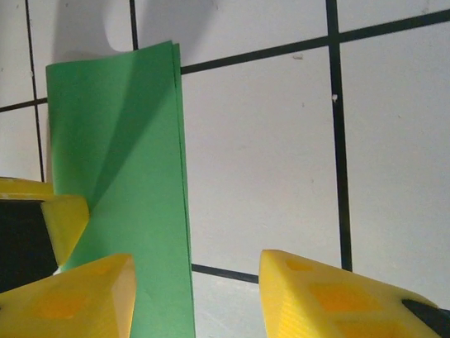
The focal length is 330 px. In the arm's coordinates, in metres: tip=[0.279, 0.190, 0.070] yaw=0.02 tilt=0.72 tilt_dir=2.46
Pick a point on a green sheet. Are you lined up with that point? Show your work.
Green sheet: pixel (117, 137)
Where the gripper would land if it went straight down: (271, 223)
Offset right in the image ≈ -0.090 m
Offset up in the image ≈ 0.040 m
Image right, in the arm's axes = (cos(yaw), sin(yaw)) = (cos(0.02), sin(0.02)) = (1.000, 0.020)
Image up, in the arm's axes = (-sin(yaw), cos(yaw)) = (-0.020, 1.000)
Move = offset right · image right + offset up · image up = -0.090 · (1.000, 0.020) + 0.040 · (-0.020, 1.000) = (-0.091, 0.038) m
Target = tip + move = (0.279, 0.190) + (-0.091, 0.038) = (0.188, 0.228) m
Distance to move = √((-0.091)² + 0.038²) = 0.099 m
Lined up (within 0.02 m)? 0.099 ≥ 0.02, so no
